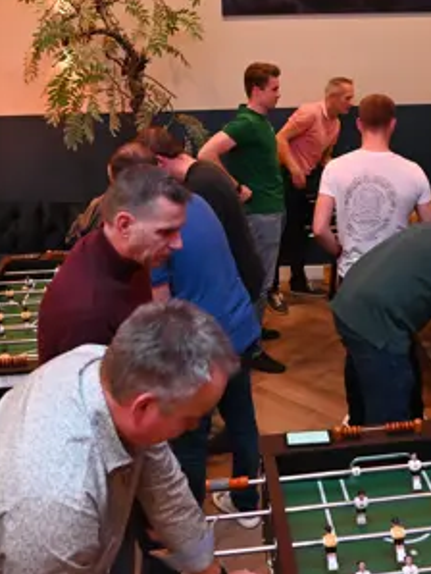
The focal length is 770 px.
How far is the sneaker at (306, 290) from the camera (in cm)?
598.1
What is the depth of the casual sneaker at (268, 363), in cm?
478.5
